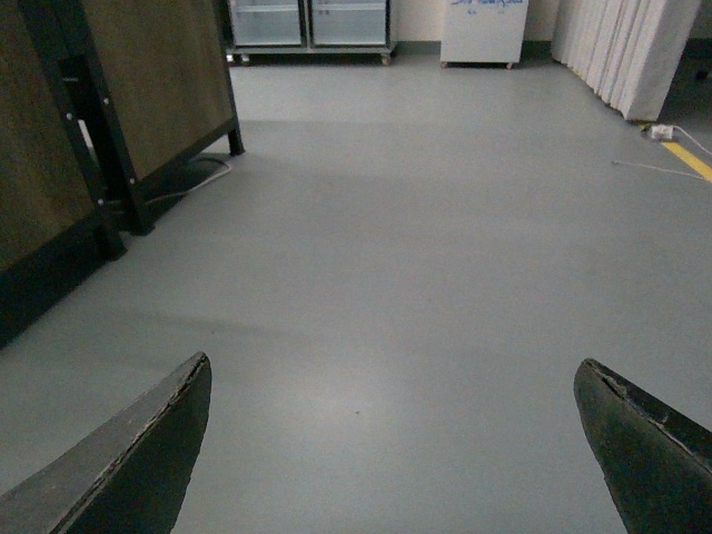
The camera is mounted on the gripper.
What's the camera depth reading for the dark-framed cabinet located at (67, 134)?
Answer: The camera is 38.2 inches from the dark-framed cabinet located at (67, 134).
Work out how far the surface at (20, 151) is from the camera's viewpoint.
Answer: Its depth is about 34.0 inches.
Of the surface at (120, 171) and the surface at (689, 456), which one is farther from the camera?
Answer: The surface at (120, 171) is farther.
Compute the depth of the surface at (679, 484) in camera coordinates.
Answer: I'd say 2.8 inches.
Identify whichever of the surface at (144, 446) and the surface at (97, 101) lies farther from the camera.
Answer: The surface at (97, 101) is further.
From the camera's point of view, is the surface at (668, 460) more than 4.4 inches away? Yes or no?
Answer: No
